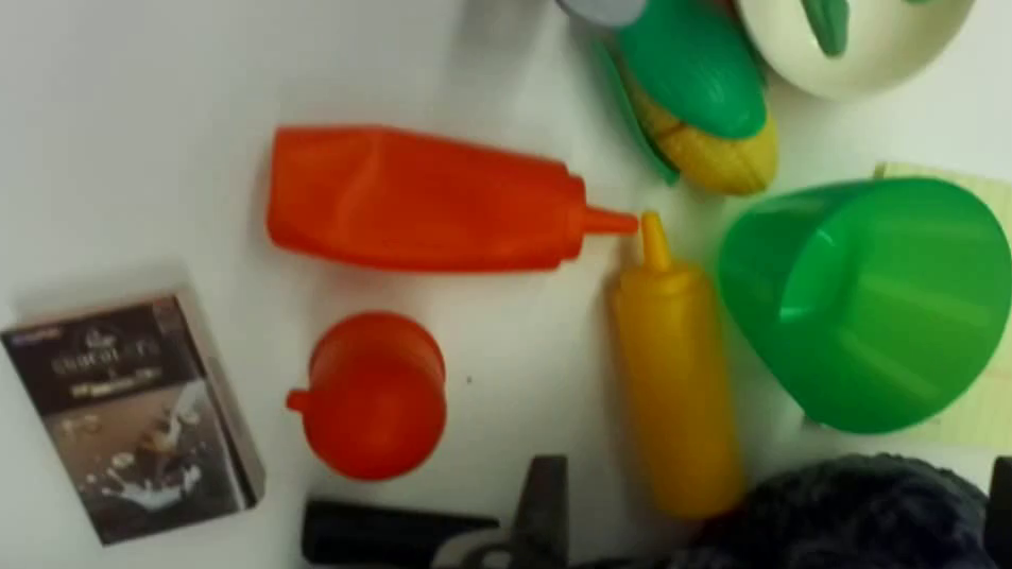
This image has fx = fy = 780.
### How wide must the gripper open to fit around the yellow bottle (cm)? Round it.
4 cm

### how long the yellow bottle is (cm)? Round it.
11 cm

### What depth does the camera see the green cup at (cm)? Round it.
26 cm

